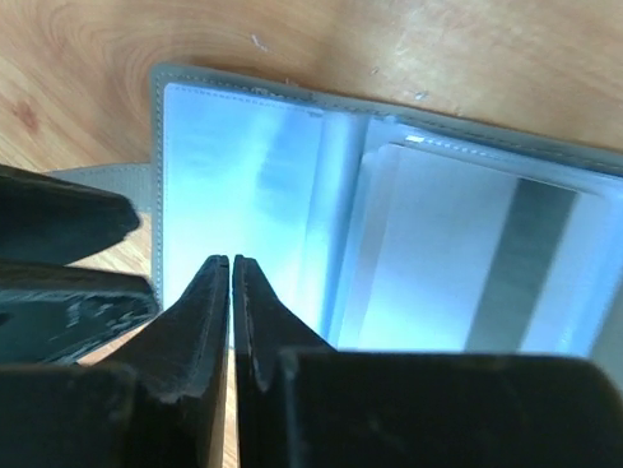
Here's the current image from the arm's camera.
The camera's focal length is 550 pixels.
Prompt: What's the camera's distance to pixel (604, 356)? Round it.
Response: 15 centimeters

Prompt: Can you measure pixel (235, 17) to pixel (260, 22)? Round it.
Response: 1 centimeter

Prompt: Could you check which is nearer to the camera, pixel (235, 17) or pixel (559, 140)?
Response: Pixel (559, 140)

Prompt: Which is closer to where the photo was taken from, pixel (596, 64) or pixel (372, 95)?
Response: Pixel (596, 64)

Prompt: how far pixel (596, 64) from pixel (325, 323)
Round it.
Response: 10 centimeters

